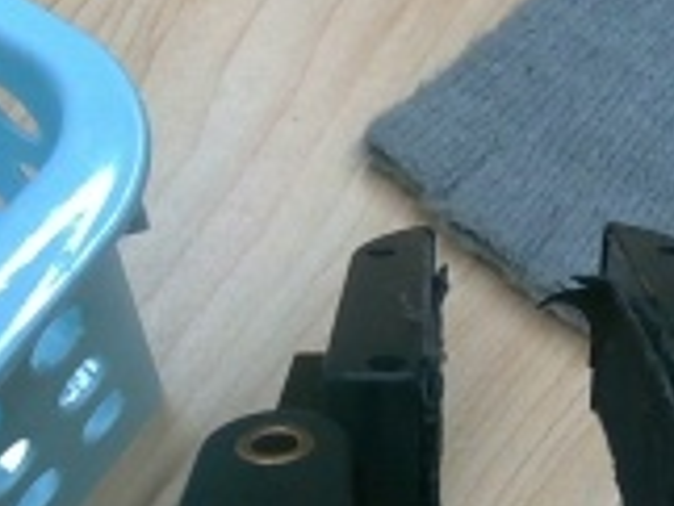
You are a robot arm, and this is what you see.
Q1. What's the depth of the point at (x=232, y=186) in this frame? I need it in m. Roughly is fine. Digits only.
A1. 0.19

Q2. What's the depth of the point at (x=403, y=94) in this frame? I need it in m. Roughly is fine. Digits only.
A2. 0.21

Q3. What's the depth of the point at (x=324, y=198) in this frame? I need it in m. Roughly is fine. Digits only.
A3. 0.19

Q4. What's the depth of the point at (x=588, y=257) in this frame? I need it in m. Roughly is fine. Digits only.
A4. 0.18

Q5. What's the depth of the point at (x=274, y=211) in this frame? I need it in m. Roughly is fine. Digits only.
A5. 0.19

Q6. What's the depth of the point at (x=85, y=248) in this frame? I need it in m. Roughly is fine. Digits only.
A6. 0.09

